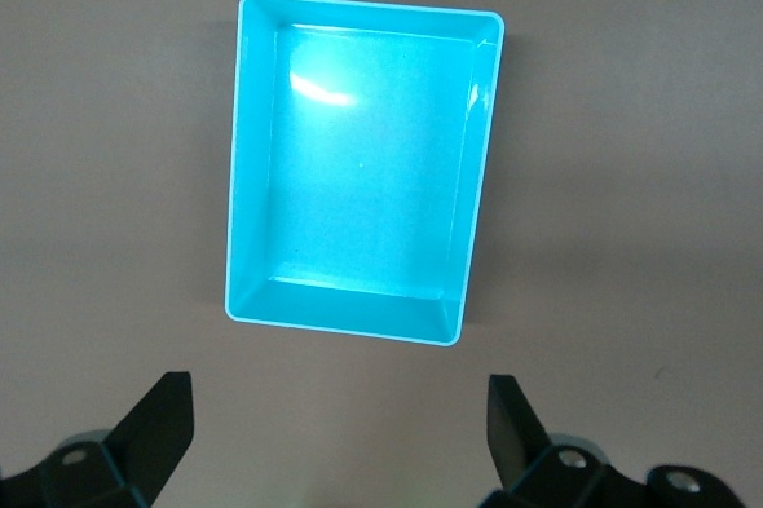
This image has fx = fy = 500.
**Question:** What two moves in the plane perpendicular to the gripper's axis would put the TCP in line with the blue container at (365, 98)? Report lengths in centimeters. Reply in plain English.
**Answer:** In the gripper frame, pointing the fingers straight at the blue container at (365, 98) calls for a shift of 0.3 cm to the right and 15.5 cm up.

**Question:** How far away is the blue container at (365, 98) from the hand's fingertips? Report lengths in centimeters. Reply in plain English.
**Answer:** Right now, the blue container at (365, 98) is 43.9 cm from the gripper tips.

